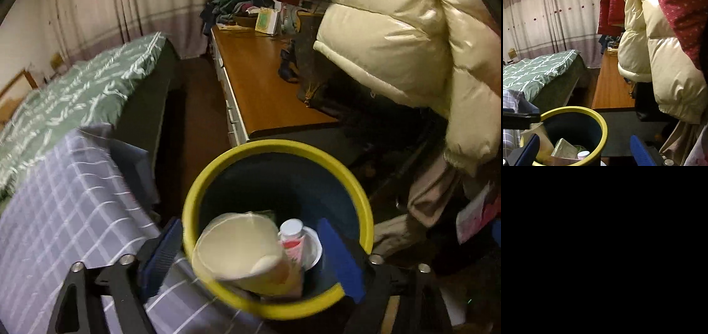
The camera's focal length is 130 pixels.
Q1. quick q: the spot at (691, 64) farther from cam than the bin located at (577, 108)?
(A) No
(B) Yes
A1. A

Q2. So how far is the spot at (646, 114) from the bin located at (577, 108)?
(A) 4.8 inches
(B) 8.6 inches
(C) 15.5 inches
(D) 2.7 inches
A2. B

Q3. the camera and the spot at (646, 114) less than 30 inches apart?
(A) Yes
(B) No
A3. A

